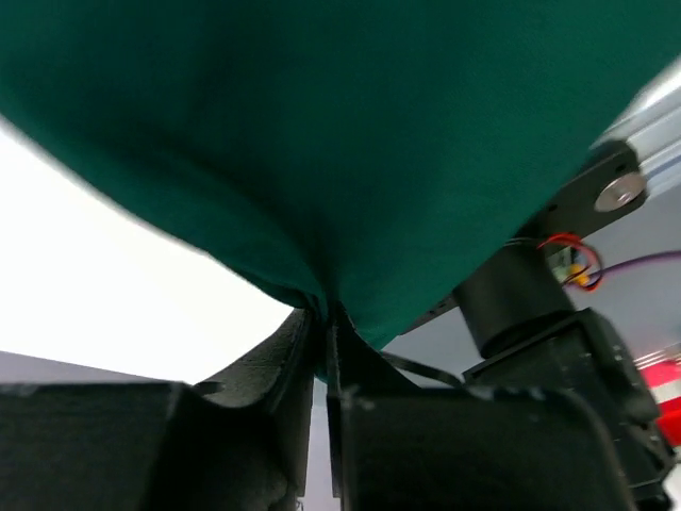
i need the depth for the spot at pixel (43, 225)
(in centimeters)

18.9 centimeters.

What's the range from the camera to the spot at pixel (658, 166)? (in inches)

9.6 inches.

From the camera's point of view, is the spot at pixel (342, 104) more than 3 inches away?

Yep.

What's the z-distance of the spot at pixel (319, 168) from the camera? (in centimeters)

15.4 centimeters.

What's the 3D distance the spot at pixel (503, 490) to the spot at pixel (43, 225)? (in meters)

0.219 meters.

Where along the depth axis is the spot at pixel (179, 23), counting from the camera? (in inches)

4.7 inches.

